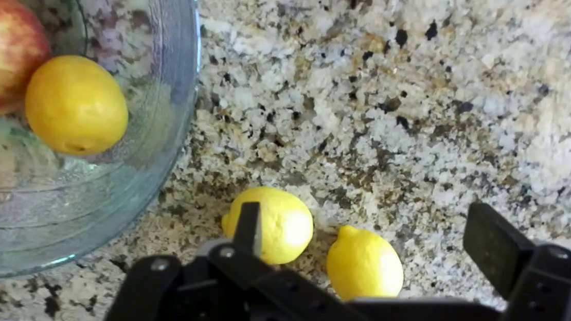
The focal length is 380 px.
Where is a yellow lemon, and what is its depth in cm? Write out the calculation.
Pixel: (76, 107)
Edge pixels: (76, 56), (76, 155)
Apparent size = 155 − 56 = 99 px
Real size ≈ 5.9 cm
Depth = focal length × real size ÷ apparent size = 380 × 5.9 ÷ 99 = 22.6 cm
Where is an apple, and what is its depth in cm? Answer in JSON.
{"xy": [5, 40], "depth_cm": 21.3}
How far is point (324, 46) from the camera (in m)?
0.28
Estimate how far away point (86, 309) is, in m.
0.36
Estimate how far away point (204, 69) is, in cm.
28.1
